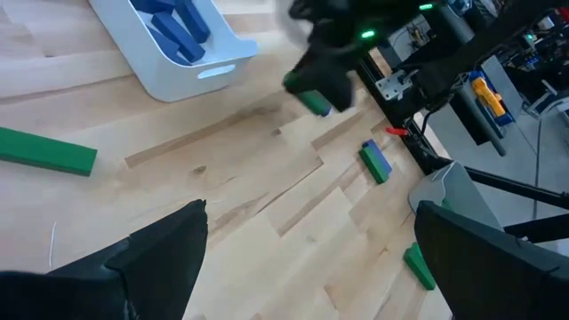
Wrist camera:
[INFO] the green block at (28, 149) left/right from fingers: 9.2 inches left
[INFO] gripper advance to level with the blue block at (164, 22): 12.8 inches
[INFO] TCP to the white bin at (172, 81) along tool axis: 9.2 inches
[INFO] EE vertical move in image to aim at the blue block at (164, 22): up
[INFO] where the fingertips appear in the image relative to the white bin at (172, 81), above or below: below
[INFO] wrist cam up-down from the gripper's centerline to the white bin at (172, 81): 1.2 inches up
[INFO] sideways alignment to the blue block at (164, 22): 6.9 inches left
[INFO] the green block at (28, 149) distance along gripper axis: 5.5 inches
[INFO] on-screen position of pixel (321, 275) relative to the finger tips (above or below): below
